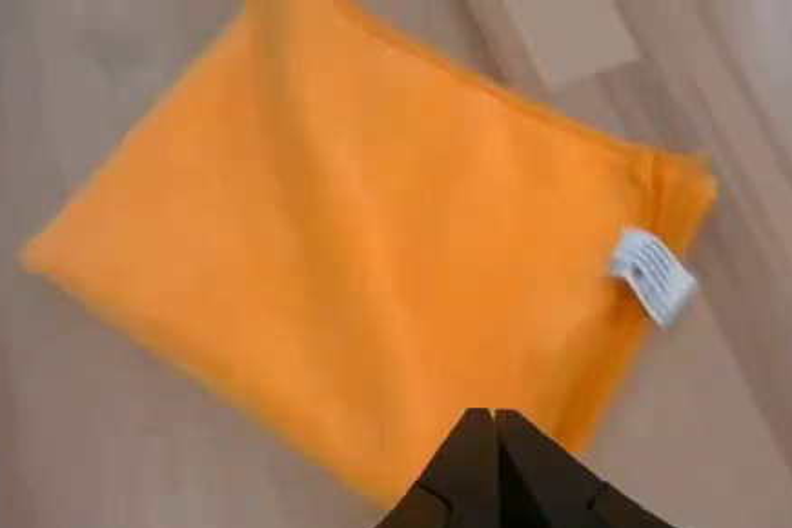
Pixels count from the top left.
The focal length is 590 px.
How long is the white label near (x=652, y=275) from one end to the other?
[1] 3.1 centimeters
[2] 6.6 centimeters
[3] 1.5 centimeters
[1]

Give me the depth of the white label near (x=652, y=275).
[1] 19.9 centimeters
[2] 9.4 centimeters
[1]

